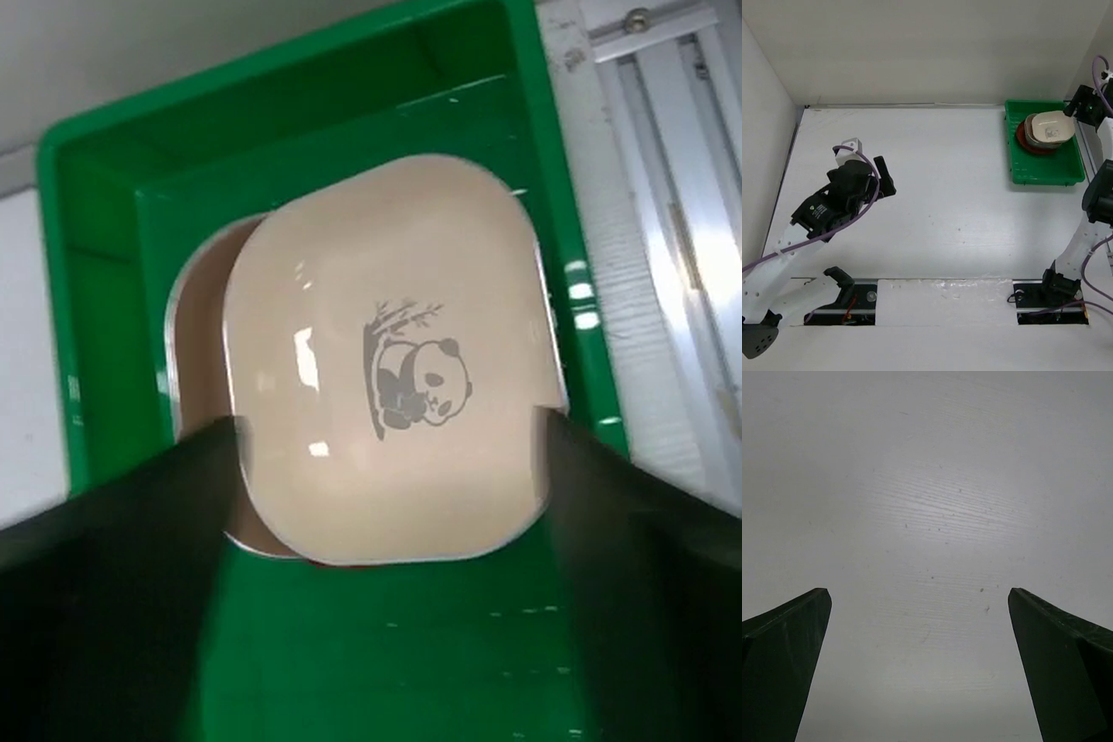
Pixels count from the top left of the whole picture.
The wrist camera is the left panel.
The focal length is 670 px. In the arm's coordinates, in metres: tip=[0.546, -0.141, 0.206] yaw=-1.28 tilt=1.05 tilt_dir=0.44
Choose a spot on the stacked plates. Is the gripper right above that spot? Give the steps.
Stacked plates: at (197, 335)
Where the gripper would land: (503, 434)
Offset right in the picture ≈ -0.121 m
Offset up in the picture ≈ 0.043 m
Picture right, in the arm's axes = (cos(yaw), sin(yaw)) = (cos(-1.28), sin(-1.28)) = (0.287, -0.958)
Picture up, in the arm's axes = (-sin(yaw), cos(yaw)) = (0.958, 0.287)
Move = offset right * picture right + offset up * picture up = -0.121 * (0.287, -0.958) + 0.043 * (0.958, 0.287) = (0.006, 0.128) m
Target = tip + move = (0.546, -0.141) + (0.006, 0.128) = (0.552, -0.013) m
Distance to move = sqrt(0.006^2 + 0.128^2) = 0.128 m
Lined up (within 0.02 m)? 0.128 >= 0.02, so no
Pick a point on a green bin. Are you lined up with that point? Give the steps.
Green bin: at (87, 265)
Where the gripper would land: (503, 434)
Offset right in the picture ≈ -0.194 m
Offset up in the picture ≈ 0.085 m
Picture right, in the arm's axes = (cos(yaw), sin(yaw)) = (cos(-1.28), sin(-1.28)) = (0.287, -0.958)
Picture up, in the arm's axes = (-sin(yaw), cos(yaw)) = (0.958, 0.287)
Move = offset right * picture right + offset up * picture up = -0.194 * (0.287, -0.958) + 0.085 * (0.958, 0.287) = (0.026, 0.210) m
Target = tip + move = (0.546, -0.141) + (0.026, 0.210) = (0.572, 0.069) m
Distance to move = sqrt(0.026^2 + 0.210^2) = 0.212 m
Lined up (within 0.02 m)? 0.212 >= 0.02, so no
